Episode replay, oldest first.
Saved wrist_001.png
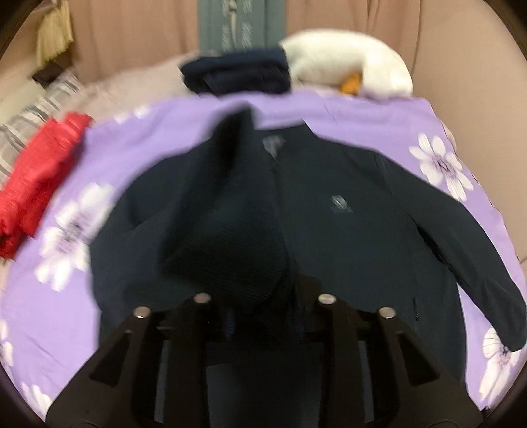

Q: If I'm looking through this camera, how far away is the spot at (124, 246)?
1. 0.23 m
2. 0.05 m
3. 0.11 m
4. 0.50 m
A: 1
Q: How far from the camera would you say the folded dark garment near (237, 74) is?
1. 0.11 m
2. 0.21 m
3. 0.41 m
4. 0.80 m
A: 3
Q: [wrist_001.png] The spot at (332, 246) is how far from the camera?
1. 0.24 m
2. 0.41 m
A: 1
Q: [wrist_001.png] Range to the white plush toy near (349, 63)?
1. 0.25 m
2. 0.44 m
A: 2
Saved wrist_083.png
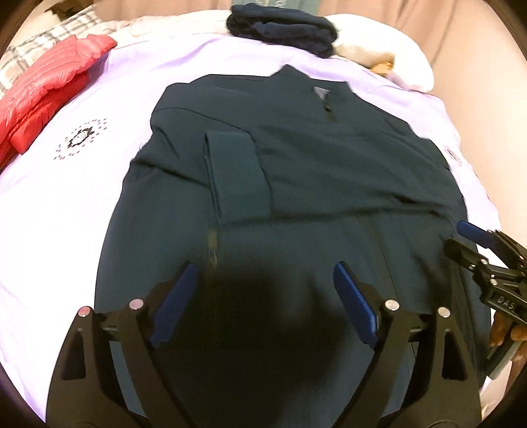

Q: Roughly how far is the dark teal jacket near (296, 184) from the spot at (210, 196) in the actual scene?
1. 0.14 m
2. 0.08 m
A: 2
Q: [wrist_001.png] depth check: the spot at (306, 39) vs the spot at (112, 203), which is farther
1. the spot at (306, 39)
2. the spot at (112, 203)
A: 1
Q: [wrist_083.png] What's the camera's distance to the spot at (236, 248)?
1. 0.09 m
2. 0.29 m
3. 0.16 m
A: 3
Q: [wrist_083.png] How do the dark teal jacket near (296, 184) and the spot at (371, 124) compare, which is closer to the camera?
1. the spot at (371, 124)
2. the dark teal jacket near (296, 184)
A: 2
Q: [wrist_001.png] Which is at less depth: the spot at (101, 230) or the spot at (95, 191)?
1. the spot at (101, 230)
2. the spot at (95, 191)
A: 1
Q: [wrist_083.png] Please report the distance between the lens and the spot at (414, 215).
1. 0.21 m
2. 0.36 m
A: 1
